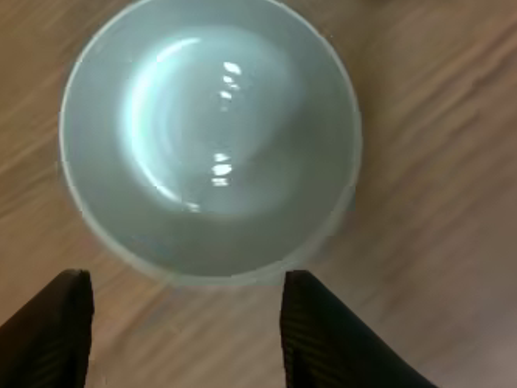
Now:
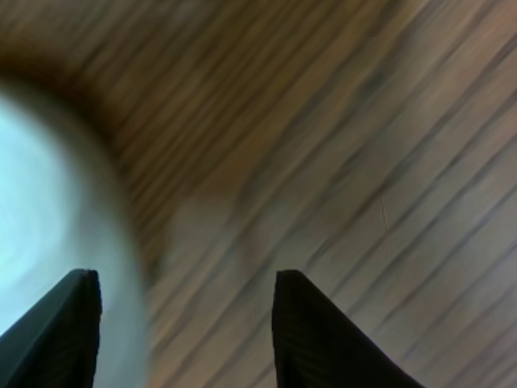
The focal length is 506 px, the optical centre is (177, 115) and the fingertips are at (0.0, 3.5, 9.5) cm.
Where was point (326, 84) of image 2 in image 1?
[456, 76]
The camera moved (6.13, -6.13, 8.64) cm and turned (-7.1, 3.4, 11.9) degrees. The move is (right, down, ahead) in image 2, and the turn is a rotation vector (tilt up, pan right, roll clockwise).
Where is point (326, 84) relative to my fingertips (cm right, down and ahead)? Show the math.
In image 1: (456, 76)
Lens distortion: small
Corrected for the turn = (456, 76) rotated by (7.1, -3.4, -11.9) degrees = (404, -39)
Disparity in y = -39 - 84 = -123 px
Pixels from centre = -39 - 115 = -154 px
Depth = (focal length * move down - pixels from centre * move ahead) / disparity = (506 * (-6.13) - (-154) * 8.64) / (-123) = (-3101.78 - (-1330.56)) / (-123) = -1771.22 / (-123) = 14.4 cm
Right of the camera = (x - centre x) * depth / focal length = (326 - 177) * 14.4 / 506 = 4.2 cm
Down from the camera = (y - centre y) * depth / focal length = (84 - 115) * 14.4 / 506 = -0.9 cm
From the fingertips = (right, down, depth) - fingertips = (4.2, -0.9, 14.4) - (0.0, 3.5, 9.5) = (4.2, -4.4, 4.9) cm
Would the fingertips close on that exact spot? no
